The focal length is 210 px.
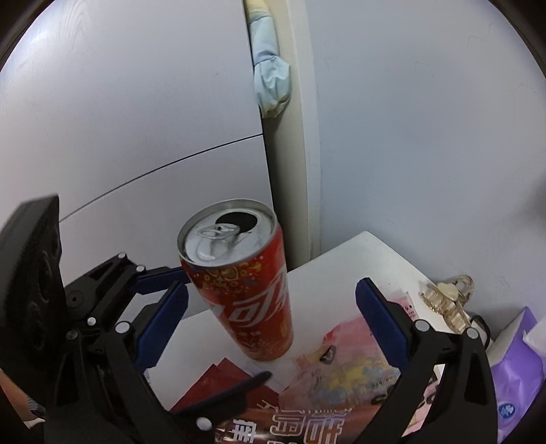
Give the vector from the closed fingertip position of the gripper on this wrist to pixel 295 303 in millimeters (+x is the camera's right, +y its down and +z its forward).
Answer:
(27, 51, 90)

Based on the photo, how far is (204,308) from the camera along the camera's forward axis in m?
0.428

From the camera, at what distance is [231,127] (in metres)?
0.278

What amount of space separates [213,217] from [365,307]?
0.099 metres

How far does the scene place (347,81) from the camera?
0.687 ft

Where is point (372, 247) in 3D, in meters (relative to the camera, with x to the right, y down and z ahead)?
(0.144, 0.032, 0.267)

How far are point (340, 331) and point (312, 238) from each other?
0.860 feet

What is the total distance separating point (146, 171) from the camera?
9.77 inches

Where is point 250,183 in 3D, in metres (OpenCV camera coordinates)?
(-0.033, -0.069, 0.341)

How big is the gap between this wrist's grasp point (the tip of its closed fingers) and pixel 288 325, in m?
0.050

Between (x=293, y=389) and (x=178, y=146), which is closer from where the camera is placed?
(x=293, y=389)

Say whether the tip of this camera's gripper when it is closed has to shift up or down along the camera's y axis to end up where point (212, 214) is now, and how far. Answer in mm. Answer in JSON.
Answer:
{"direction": "up", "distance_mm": 42}

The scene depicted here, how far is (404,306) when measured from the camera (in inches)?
6.63

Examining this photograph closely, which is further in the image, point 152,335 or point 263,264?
point 263,264

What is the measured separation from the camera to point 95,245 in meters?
0.246

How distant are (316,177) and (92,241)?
1.282 feet

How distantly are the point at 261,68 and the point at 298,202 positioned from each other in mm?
245

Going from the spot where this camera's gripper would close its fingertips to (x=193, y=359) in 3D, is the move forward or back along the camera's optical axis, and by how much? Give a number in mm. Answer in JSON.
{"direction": "forward", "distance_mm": 45}

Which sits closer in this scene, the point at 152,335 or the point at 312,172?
the point at 152,335

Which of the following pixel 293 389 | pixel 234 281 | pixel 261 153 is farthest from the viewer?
pixel 261 153

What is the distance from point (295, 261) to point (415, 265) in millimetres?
294

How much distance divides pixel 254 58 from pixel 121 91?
0.622 ft

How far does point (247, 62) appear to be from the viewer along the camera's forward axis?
0.234 meters

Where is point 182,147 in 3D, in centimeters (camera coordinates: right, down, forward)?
(-12.2, -10.7, 25.9)

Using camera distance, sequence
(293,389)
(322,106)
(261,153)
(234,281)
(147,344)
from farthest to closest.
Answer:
(261,153), (322,106), (293,389), (234,281), (147,344)

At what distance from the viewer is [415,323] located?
0.064 m

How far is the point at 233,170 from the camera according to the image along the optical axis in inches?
12.37
